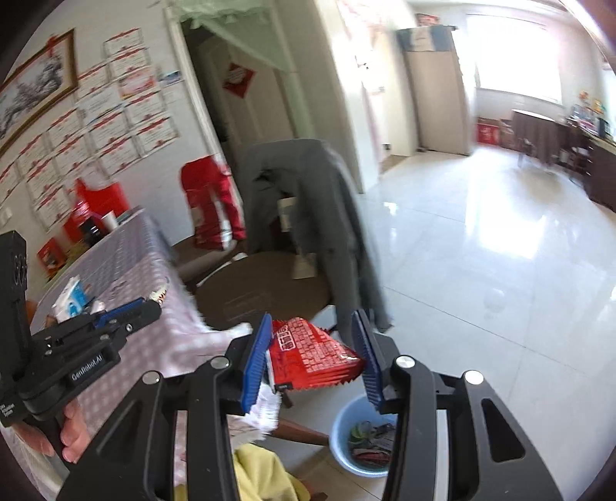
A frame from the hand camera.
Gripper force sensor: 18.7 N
how far away is the blue bin seen at (362,439) from the camera in this shot
Roughly is fine. 59cm.
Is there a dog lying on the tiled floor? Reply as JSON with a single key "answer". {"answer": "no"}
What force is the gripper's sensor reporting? The gripper's force sensor reads 18.7 N.
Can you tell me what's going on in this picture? A gripper with blue-tipped fingers holds a red packet in a home with a cloth-covered table, a grey jacket draped over a chair and a shiny tiled floor.
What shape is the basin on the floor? Round
For the red wrapper seen at (312,352) and the spot at (327,87), which is farther from the camera? The spot at (327,87).
Quick check: how far is the red wrapper seen at (312,352) from the blue bin seen at (362,439)? Roughly is fine. 75cm.
